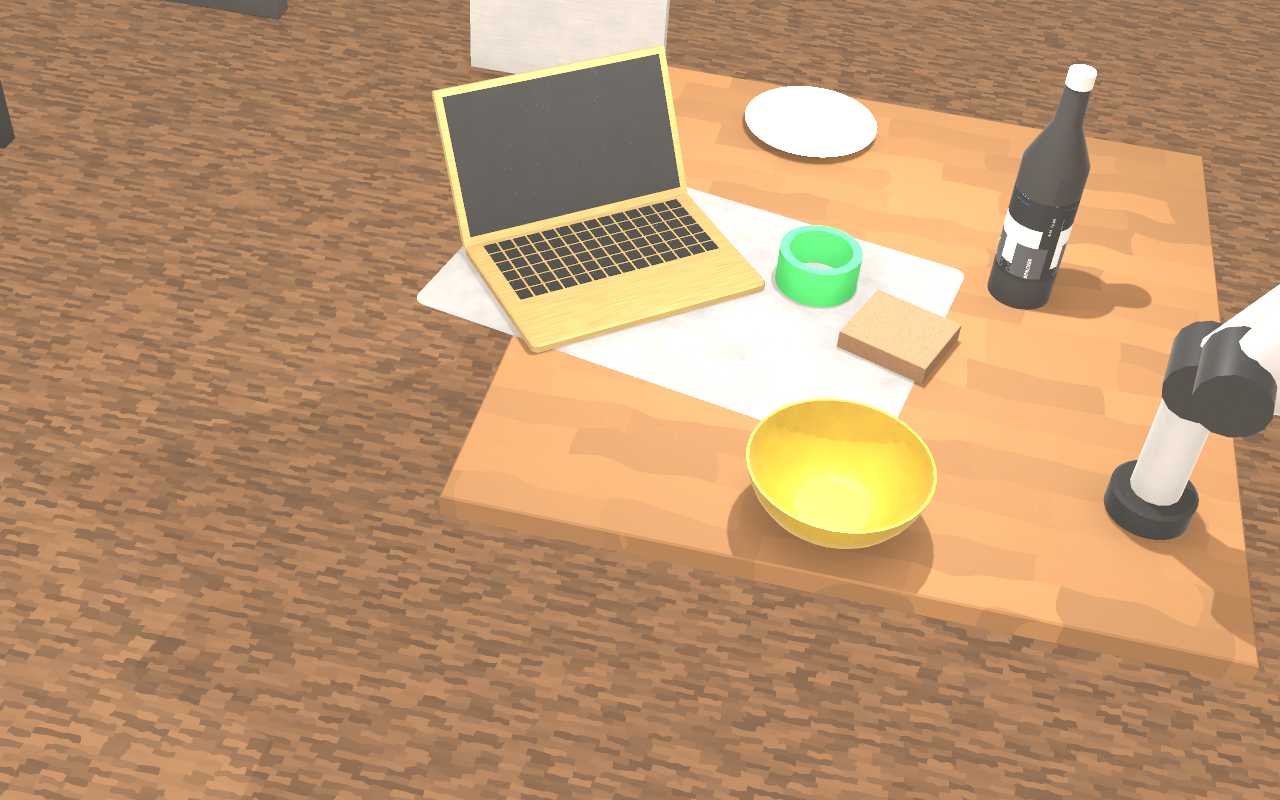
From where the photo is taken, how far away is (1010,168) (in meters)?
2.02

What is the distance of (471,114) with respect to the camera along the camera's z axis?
69.55 inches

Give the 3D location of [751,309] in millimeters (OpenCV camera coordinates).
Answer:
(131, -106, 1758)

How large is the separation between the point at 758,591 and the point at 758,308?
660 mm

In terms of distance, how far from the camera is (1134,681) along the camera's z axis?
7.218ft

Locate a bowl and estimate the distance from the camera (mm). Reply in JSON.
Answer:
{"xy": [840, 472], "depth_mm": 1555}

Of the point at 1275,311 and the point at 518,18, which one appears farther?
the point at 518,18

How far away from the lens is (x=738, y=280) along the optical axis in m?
1.78

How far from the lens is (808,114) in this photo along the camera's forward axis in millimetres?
2083

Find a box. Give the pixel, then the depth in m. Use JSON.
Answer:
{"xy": [899, 336], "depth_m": 1.700}

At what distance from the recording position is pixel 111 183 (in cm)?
296.5

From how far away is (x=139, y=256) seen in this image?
110.16 inches

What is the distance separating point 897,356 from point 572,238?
1.391 ft

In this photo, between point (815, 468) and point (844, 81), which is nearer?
point (815, 468)

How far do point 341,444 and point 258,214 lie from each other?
680 millimetres

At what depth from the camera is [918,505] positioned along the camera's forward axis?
1.48 m

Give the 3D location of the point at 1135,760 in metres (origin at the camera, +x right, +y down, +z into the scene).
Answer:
(0.695, 0.506, 2.096)

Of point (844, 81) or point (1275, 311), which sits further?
point (844, 81)

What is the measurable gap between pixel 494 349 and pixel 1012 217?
1166mm
